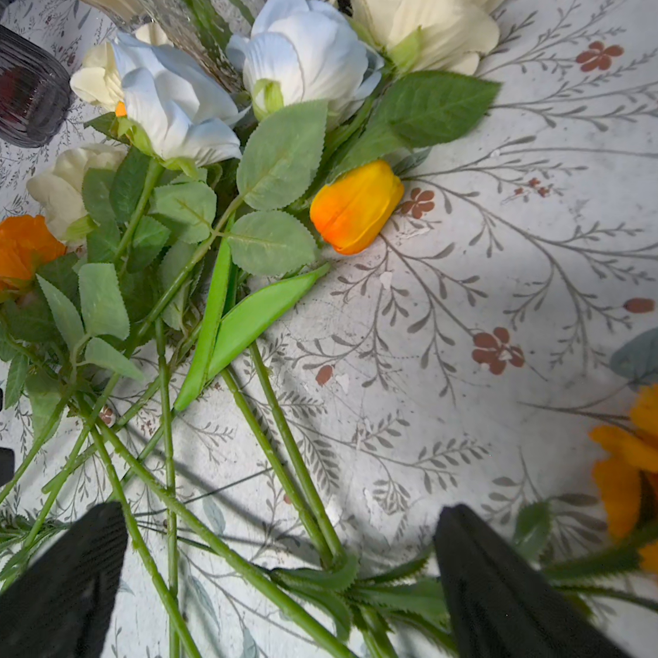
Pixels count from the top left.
Does the orange bud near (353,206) appear to the left of the jaws? (Y/N)
Answer:
N
Which vertical direction, in this photo, should the gripper move to put distance between itself and the orange bud?
Answer:
down
